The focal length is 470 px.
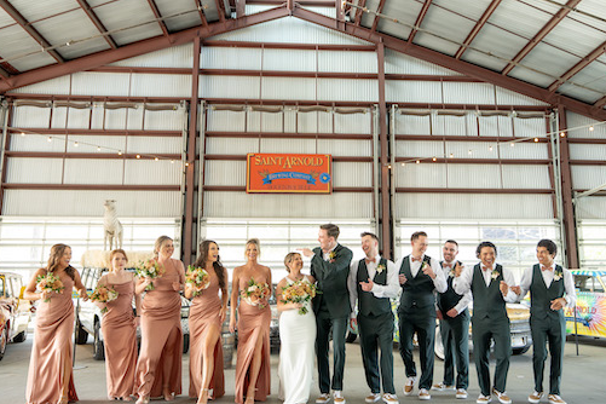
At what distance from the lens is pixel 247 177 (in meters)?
15.2

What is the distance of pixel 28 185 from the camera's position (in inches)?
597

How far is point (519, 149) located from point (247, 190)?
9.26m

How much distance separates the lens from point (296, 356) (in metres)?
4.69

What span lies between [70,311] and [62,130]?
12.2 metres

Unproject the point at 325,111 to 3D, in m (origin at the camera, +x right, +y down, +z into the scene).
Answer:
(0.78, -3.01, 15.68)

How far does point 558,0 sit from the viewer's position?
11897mm

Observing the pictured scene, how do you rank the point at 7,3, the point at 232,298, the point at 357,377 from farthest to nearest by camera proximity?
the point at 7,3
the point at 357,377
the point at 232,298

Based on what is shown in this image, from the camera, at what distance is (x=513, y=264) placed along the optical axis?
15.1 metres

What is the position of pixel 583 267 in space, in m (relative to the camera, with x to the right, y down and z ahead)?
(9.24, 2.17, 14.98)

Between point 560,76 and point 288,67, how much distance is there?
29.4 feet

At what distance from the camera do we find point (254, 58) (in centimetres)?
1612

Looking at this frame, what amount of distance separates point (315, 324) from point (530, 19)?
12205 mm

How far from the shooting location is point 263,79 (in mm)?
15948

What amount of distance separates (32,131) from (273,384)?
525 inches

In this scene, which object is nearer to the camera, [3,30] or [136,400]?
[136,400]

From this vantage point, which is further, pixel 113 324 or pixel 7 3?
pixel 7 3

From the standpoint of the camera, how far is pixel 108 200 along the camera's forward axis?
1440 cm

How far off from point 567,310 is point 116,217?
11.7 m

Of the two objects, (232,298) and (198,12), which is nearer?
(232,298)

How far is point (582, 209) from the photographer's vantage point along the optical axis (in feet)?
50.4

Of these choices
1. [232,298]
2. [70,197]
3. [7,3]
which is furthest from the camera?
[70,197]

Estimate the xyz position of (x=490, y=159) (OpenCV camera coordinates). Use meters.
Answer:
(6.32, -1.45, 15.53)
